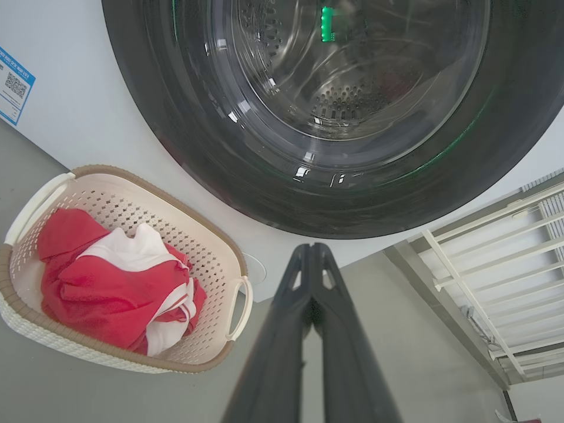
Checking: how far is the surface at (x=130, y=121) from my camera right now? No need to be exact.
Roughly 16 inches

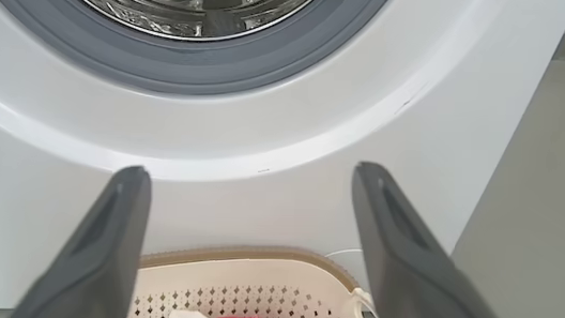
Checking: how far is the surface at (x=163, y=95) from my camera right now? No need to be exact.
Roughly 17 inches

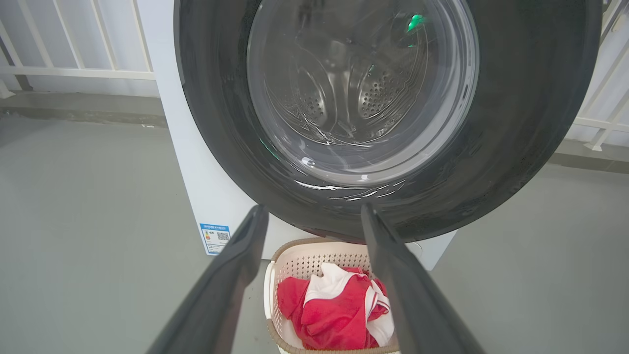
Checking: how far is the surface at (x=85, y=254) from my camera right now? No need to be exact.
Roughly 24 inches

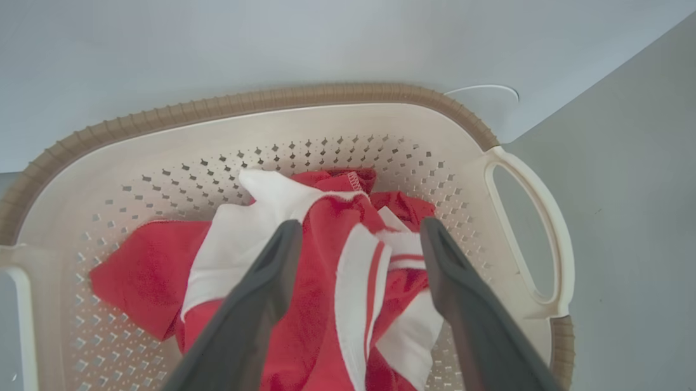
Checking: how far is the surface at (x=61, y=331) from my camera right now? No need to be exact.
Roughly 8 inches

